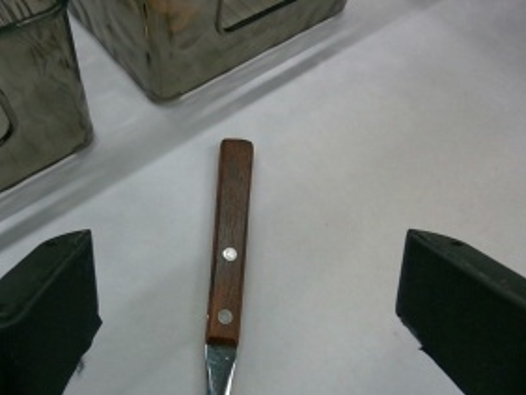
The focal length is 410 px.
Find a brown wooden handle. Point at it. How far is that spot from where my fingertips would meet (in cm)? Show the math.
Where the fingertips would meet: pixel (250, 250), depth ≈ 11.4 cm
Brown wooden handle: pixel (232, 217), depth ≈ 18.0 cm
Ahead = object depth − fingertip depth = 18.0 − 11.4 = 6.6 cm
Right of the fingertips ≈ -0.3 cm
Down from the fingertips ≈ -1.1 cm
Distance = √(ahead² + right² + down²) = √(6.6² + (-0.3)² + (-1.1)²) = 6.7 cm
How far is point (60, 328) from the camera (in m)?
0.078
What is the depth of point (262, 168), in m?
0.204
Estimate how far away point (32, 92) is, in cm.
15.0
